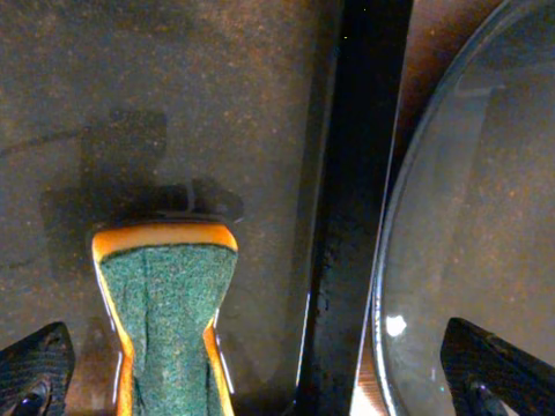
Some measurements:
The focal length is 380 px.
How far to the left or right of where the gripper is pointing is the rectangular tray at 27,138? Something like 8.9 cm to the left.
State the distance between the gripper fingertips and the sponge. Looks like 5.4 cm.
